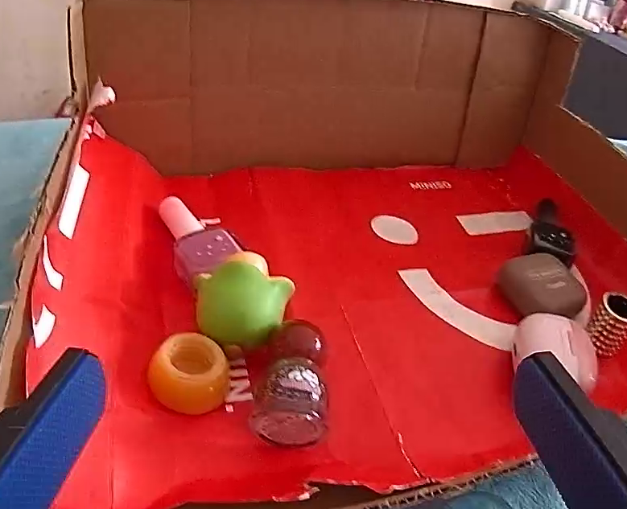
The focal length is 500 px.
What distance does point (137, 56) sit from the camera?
0.280 m

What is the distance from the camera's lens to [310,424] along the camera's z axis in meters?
0.182

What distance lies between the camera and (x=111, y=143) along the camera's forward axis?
302 mm

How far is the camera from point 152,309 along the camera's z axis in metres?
0.235

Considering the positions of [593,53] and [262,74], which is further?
[593,53]

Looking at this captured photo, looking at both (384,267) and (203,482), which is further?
(384,267)

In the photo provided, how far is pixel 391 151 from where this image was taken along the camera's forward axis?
37.2 cm

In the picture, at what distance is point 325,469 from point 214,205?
19.4 cm

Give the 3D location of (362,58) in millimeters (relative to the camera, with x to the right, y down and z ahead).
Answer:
(34, -133, 319)

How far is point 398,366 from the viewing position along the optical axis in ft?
0.762

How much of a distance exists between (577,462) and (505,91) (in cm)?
34.3

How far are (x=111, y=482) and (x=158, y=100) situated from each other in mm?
237

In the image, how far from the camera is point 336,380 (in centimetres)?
22.2

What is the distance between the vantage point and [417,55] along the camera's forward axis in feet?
1.071

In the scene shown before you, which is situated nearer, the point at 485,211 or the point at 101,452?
the point at 101,452

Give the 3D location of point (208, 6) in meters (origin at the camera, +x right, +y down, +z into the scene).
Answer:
(-0.064, -0.151, 0.272)

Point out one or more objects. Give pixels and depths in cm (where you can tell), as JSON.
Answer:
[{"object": "pink toy microphone", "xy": [201, 242], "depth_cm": 25.9}, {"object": "green toy", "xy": [240, 301], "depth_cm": 21.5}, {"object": "orange jar", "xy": [187, 371], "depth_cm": 20.4}, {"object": "cardboard box", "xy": [326, 78], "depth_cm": 32.3}, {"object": "clear glitter jar", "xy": [290, 395]}]

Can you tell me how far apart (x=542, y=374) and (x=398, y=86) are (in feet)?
0.928
